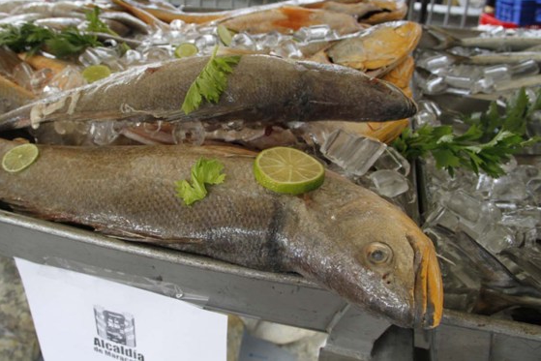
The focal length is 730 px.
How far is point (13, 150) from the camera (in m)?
0.619
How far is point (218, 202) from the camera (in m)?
0.548
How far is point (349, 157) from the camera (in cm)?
58.8
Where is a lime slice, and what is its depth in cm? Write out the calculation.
Location: (287, 170)
Edges: (253, 165), (323, 176)
Apparent span = sqrt((323 - 253)^2 + (176 - 165)^2) = 71 px
True span: about 5.4 cm
Depth = focal length * true span / apparent span = 730 * 5.4 / 71 = 55.5 cm
